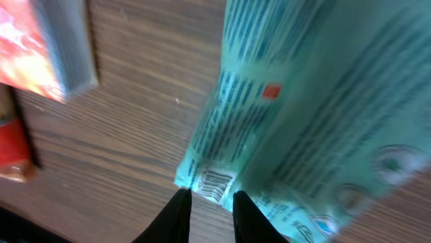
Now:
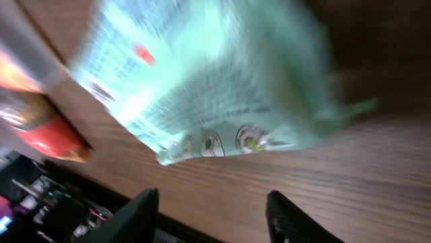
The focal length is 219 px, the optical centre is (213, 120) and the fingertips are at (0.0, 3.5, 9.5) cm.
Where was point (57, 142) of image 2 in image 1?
[2, 154]
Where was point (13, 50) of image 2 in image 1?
[55, 38]
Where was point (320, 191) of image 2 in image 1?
out of view
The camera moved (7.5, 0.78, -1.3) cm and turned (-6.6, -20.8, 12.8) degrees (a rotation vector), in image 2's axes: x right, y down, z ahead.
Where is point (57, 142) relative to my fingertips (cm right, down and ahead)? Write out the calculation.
Match in image 1: (2, 154)
Lens distortion: small
With the camera's turn undone = (2, 154) rotated by (6.6, 20.8, -12.8) degrees = (128, 152)
Disparity in x = 128 − 57 = 71 px
Pixels from centre = 128 − 213 = -85 px
Depth = (focal length × move right − pixels from centre × move ahead) ÷ disparity = (219 × 7.5 − (-85) × (-1.3)) ÷ 71 = (1642.5 − 110.5) ÷ 71 = 1532 ÷ 71 = 21.6 cm
Right of the camera ≈ -15.6 cm
Down from the camera ≈ 2.2 cm
Offset = (right, down, depth) − fingertips = (-15.6, 2.2, 21.6) − (0.0, 3.5, 9.5) = (-15.6, -1.3, 12.1) cm
Would the fingertips close on that exact spot? no
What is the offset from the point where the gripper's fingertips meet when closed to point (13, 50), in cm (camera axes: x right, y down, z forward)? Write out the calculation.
Match in image 1: (55, 38)
Lens distortion: small
With the camera's turn undone = (55, 38) rotated by (6.6, 20.8, -12.8) degrees = (136, 50)
Disparity in x = 136 − 13 = 123 px
Pixels from centre = 136 − 213 = -77 px
Depth = (focal length × move right − pixels from centre × move ahead) ÷ disparity = (219 × 7.5 − (-77) × (-1.3)) ÷ 123 = (1642.5 − 100.1) ÷ 123 = 1542.4 ÷ 123 = 12.5 cm
Right of the camera ≈ -11.6 cm
Down from the camera ≈ -4.1 cm
Offset = (right, down, depth) − fingertips = (-11.6, -4.1, 12.5) − (0.0, 3.5, 9.5) = (-11.6, -7.6, 3.0) cm
Would the fingertips close on that exact spot? no
